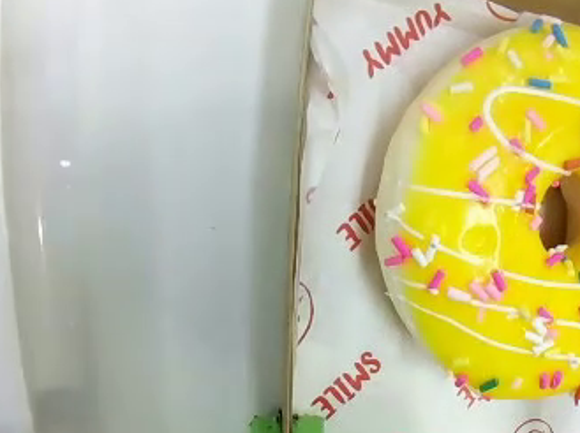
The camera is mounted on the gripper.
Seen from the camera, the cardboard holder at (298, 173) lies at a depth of 14 centimetres.
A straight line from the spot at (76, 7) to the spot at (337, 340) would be 10 centimetres long.
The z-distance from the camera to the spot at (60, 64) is 13 centimetres.
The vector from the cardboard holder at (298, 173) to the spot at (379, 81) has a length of 3 centimetres.
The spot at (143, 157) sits 14 centimetres from the camera.
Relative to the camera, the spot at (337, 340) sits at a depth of 15 centimetres.
